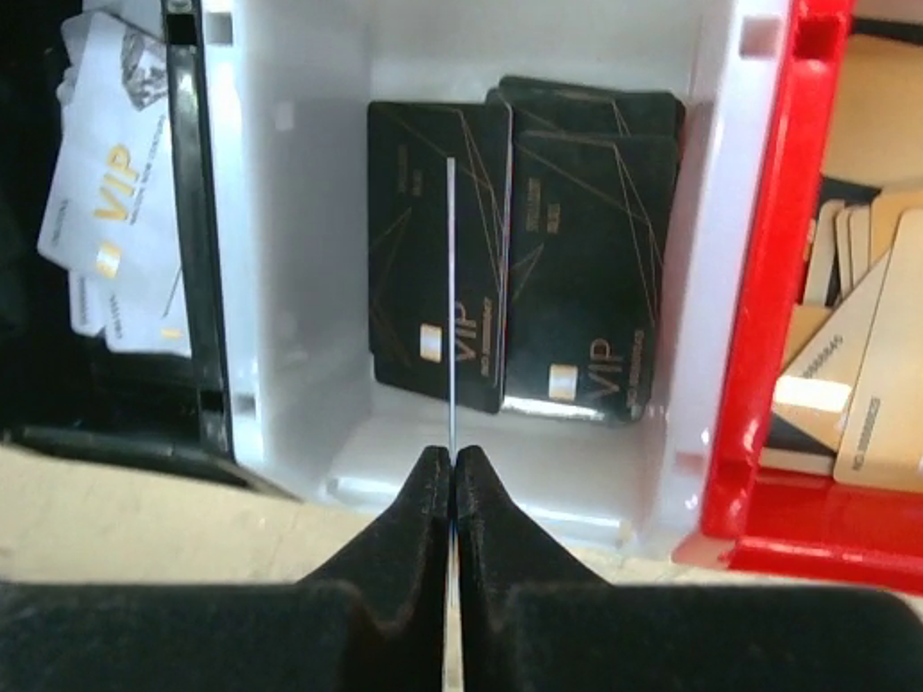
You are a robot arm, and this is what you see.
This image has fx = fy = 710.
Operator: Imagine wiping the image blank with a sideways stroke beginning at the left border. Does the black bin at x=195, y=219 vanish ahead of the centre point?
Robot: Yes
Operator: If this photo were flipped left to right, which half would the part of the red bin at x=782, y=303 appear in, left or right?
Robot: Left
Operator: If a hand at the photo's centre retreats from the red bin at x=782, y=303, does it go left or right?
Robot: Left
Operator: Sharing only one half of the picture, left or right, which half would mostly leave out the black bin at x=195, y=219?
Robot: Right
